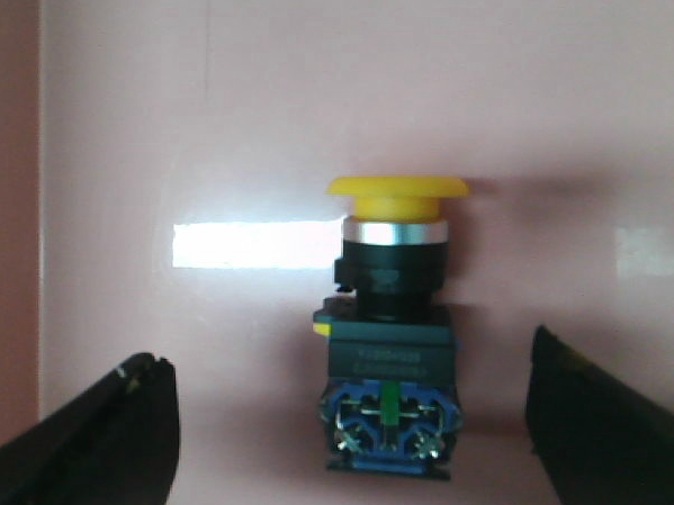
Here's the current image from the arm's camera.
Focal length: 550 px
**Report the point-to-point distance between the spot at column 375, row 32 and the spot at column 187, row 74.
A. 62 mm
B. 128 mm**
A.

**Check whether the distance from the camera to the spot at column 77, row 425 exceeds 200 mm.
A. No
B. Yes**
A.

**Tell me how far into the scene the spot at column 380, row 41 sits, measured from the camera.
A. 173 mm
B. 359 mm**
A.

